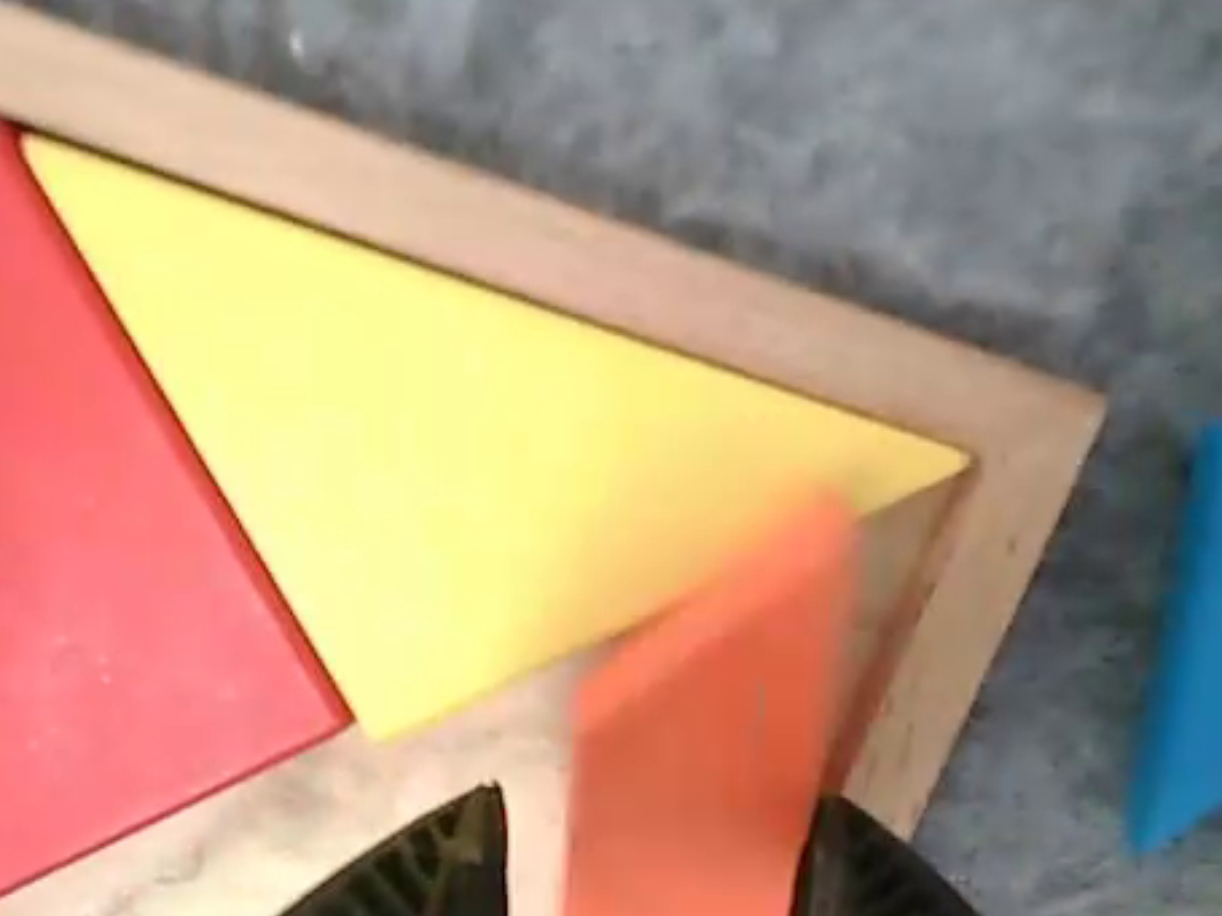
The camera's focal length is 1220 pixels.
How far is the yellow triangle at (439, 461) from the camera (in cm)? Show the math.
Physical size ≈ 4.7 cm
Edges: (353, 714), (497, 294)
Size in pixels = √((497 - 353)² + (714 - 294)²) = 444 px
Depth = focal length · physical size / size in pixels = 1220 · 4.7 / 444 = 12.9 cm
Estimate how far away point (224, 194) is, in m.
0.12
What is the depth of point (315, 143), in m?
0.12
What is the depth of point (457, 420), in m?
0.12
